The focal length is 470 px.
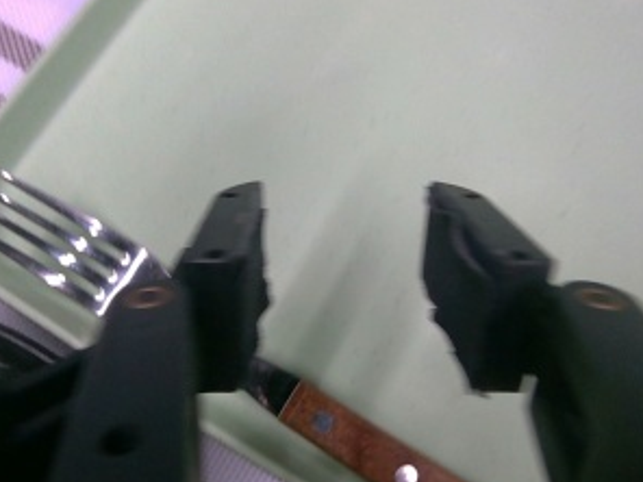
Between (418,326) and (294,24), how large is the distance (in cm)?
11.4

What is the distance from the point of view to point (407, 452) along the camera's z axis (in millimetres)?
133

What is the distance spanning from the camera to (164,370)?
61 mm

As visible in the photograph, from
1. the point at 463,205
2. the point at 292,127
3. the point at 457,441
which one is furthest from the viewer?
the point at 292,127

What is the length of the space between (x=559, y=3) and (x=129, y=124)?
16.3 cm

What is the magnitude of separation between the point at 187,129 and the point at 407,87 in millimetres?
77

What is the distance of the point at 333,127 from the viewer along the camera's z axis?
16.1 centimetres

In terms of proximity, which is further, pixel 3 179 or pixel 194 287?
pixel 3 179

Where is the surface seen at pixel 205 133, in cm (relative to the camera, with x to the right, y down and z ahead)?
(-3.9, -3.6, 15.9)

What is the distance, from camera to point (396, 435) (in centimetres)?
14.0

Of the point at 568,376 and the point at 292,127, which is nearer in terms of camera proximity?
the point at 568,376

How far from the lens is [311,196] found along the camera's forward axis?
0.511ft

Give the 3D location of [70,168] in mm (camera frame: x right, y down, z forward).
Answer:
(-83, -24, 154)

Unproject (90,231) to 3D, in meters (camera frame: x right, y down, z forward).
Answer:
(-0.074, -0.003, 0.149)

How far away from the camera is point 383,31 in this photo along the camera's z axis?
0.170 metres

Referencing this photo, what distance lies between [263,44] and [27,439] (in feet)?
0.473

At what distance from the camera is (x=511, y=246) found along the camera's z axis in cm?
8.2

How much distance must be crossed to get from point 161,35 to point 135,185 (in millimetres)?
56

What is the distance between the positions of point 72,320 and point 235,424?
58 mm

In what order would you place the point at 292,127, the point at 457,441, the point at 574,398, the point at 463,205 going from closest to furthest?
the point at 574,398 → the point at 463,205 → the point at 457,441 → the point at 292,127

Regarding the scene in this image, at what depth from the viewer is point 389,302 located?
149 mm

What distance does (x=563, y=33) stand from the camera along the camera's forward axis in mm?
174

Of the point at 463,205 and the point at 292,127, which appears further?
the point at 292,127
